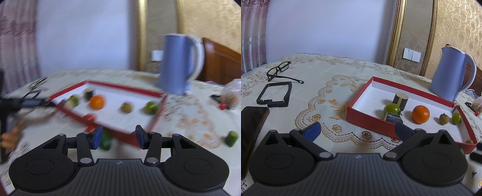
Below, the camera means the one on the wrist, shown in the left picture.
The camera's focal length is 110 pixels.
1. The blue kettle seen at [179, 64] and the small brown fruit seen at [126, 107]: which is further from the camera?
The blue kettle is more distant.
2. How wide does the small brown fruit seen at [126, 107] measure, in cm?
My estimate is 2.9 centimetres.
